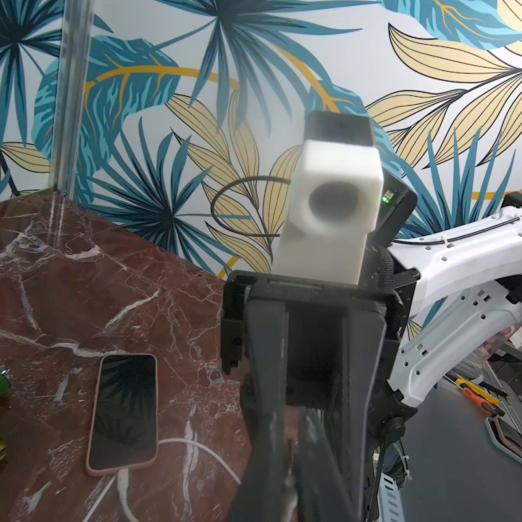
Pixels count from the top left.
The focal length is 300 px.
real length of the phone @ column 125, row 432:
0.144 metres
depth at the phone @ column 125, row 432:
0.369 metres
